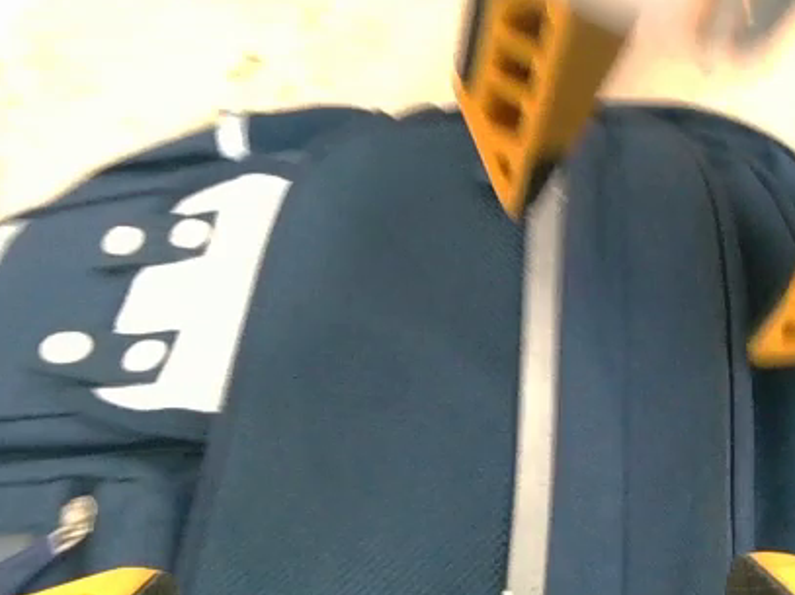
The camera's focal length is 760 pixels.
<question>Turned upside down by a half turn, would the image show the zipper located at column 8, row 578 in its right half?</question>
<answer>Yes.</answer>
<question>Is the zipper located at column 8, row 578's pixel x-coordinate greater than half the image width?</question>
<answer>No.</answer>
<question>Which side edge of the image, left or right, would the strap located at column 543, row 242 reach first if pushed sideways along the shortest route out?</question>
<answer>Right.</answer>
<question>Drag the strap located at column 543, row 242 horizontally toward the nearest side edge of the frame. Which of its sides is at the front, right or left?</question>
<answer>Right.</answer>
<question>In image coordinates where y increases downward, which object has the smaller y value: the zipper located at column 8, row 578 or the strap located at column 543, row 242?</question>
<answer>The strap.</answer>
